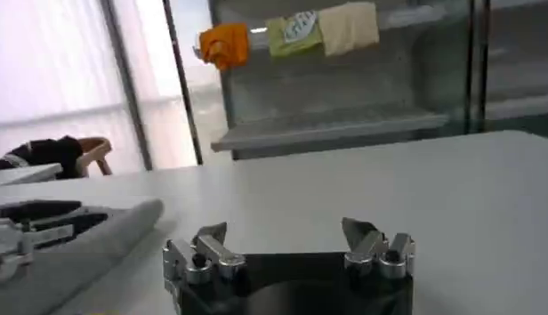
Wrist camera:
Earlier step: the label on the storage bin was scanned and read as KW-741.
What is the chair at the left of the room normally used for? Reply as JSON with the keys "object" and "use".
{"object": "chair", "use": "sitting on"}
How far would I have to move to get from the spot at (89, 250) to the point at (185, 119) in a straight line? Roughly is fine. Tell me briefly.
Best guess: 1.7 m.
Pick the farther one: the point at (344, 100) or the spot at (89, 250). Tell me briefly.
the point at (344, 100)
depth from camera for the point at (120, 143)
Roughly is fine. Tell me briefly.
That's 2.0 m.
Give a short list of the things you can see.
White table, gripper, hanging cloths, shelves, chair, grey item
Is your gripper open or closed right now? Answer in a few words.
It's open.
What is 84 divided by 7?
It's 12.
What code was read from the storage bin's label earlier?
The label on the storage bin read KW-741.
